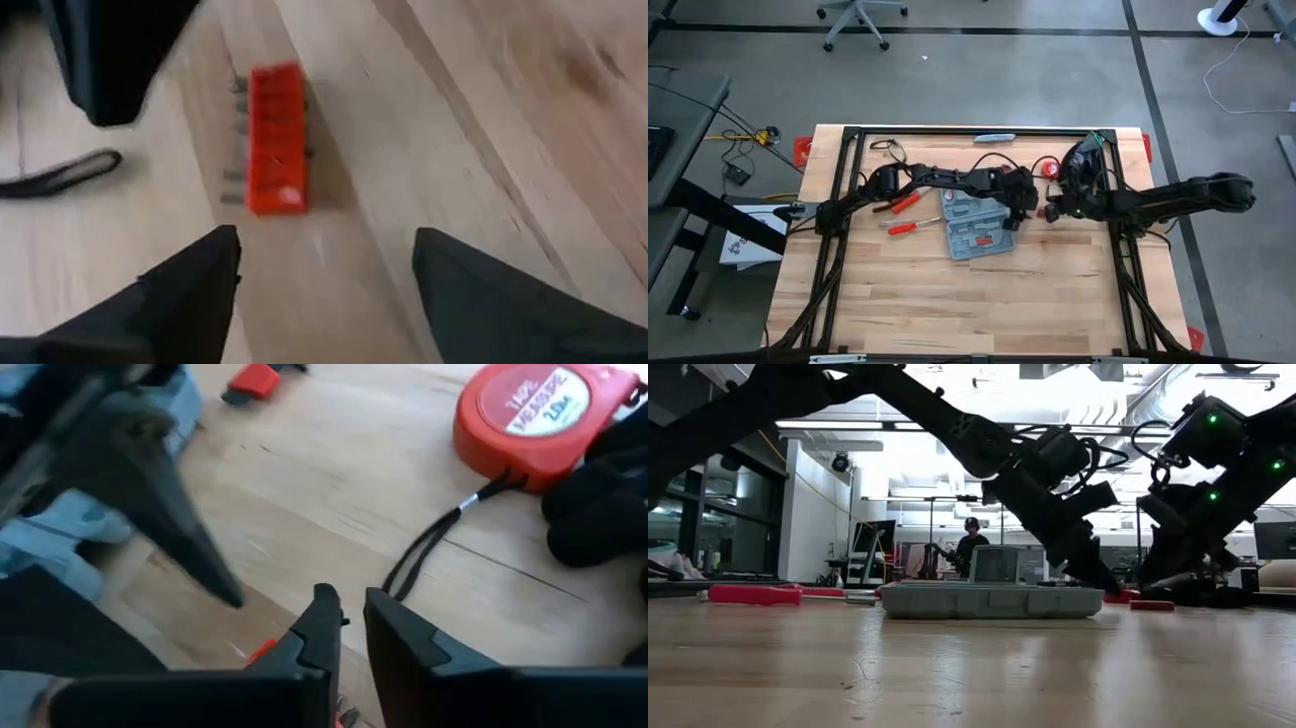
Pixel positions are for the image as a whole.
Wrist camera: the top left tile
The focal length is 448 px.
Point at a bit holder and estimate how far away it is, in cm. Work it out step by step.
Location: (276, 141)
Edges: (264, 215), (274, 64)
Span in pixels = √((274 − 264)² + (215 − 64)²) = 151 px
Physical span ≈ 4.9 cm
Depth = focal length × physical span ÷ span in pixels = 448 × 4.9 ÷ 151 = 14.5 cm
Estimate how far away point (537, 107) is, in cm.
13.3
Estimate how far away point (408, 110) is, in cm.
14.0
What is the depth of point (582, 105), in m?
0.131
